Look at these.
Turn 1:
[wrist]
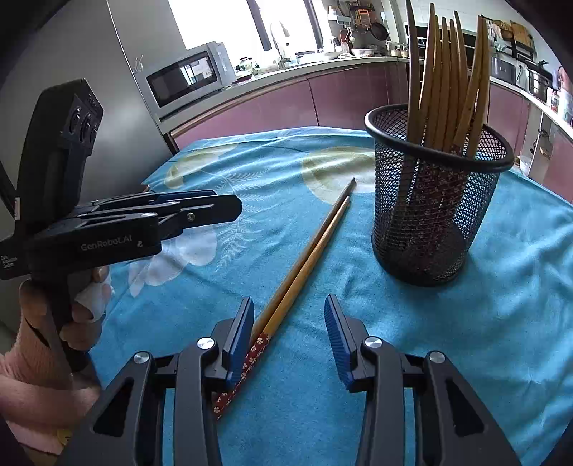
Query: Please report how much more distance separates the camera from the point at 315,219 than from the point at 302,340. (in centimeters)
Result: 6.8
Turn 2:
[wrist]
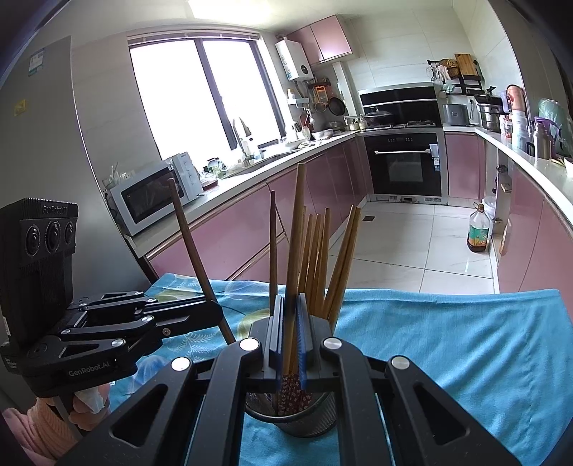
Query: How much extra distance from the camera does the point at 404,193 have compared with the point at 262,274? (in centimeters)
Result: 83.0
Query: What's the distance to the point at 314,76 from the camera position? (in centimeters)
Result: 214.9
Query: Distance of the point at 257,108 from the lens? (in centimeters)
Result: 192.8
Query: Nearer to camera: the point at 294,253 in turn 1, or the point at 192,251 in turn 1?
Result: point at 294,253 in turn 1
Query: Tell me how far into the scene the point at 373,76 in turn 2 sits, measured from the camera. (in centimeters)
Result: 186.4
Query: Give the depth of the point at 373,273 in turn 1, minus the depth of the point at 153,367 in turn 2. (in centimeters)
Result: -15.2
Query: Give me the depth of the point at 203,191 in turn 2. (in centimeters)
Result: 120.4
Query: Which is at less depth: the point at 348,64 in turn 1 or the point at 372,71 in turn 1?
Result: point at 348,64 in turn 1
